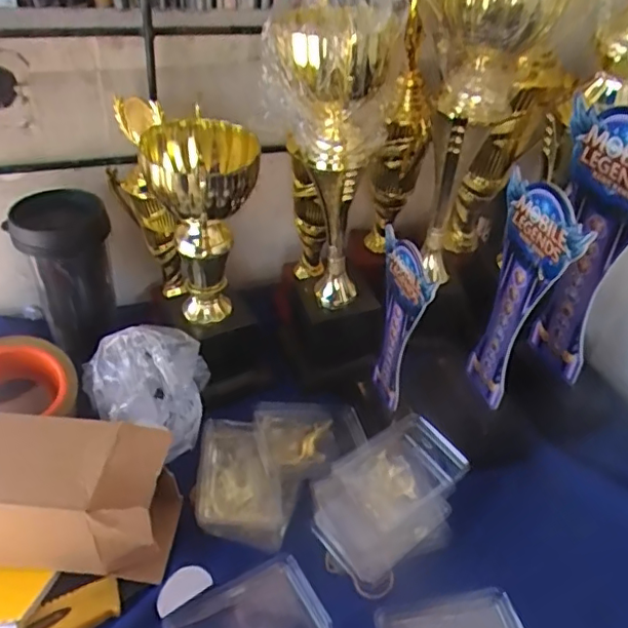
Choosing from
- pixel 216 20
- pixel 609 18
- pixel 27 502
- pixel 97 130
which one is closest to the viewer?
pixel 27 502

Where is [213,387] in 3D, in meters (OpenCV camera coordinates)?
(-0.099, 0.073, 0.587)

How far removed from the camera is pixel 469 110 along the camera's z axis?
1.698 feet

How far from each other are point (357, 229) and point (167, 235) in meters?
0.26

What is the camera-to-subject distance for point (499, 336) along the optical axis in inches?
20.86

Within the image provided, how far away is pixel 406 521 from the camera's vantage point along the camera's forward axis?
474 millimetres

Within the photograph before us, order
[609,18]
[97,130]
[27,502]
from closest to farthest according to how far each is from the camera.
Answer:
[27,502] → [609,18] → [97,130]

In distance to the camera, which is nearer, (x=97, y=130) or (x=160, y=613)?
(x=160, y=613)

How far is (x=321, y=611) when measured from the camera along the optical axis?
1.427 feet

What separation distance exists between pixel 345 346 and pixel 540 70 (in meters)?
0.33

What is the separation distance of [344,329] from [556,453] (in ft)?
0.77

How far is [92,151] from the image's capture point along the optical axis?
681 millimetres

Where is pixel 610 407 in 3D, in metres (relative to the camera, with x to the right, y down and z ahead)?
(0.300, 0.095, 0.600)

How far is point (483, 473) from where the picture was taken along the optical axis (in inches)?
21.47

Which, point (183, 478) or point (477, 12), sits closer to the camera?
point (477, 12)

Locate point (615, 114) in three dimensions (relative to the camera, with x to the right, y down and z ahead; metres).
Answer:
(0.232, -0.154, 0.456)

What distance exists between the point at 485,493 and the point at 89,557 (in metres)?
0.33

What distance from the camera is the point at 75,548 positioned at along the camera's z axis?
419 mm

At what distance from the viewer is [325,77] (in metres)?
0.42

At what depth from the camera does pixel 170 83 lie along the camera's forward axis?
0.59 m

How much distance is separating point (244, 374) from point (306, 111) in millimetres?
269

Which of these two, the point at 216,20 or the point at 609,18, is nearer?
the point at 609,18

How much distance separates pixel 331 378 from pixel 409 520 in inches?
7.37
